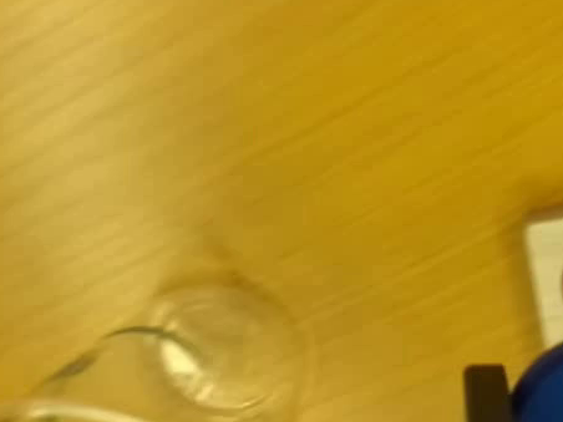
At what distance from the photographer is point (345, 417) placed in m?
0.30

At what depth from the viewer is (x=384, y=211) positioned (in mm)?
275

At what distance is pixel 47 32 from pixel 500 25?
127 millimetres

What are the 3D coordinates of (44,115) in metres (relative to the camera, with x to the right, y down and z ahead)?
(-0.067, -0.027, 0.288)

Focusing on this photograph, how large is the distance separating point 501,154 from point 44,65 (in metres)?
0.13

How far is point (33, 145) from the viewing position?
0.959 ft

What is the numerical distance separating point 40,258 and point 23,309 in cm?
2.0

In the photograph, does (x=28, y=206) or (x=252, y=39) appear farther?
(x=28, y=206)

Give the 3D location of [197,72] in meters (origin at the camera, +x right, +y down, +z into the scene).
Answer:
(-0.023, -0.039, 0.273)

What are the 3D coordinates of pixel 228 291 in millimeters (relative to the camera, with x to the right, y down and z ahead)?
(-16, 26, 294)

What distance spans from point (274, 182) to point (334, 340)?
0.179 ft

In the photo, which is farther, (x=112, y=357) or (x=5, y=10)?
(x=112, y=357)

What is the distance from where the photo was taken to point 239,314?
11.57 inches

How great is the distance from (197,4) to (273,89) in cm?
3.0

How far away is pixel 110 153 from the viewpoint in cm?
28.8

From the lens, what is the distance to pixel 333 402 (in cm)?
29.9

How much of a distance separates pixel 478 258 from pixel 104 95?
11.9 cm

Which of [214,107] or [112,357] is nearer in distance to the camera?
[214,107]

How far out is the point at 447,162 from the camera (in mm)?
265

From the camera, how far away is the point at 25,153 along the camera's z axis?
0.29 m

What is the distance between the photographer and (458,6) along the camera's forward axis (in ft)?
0.82
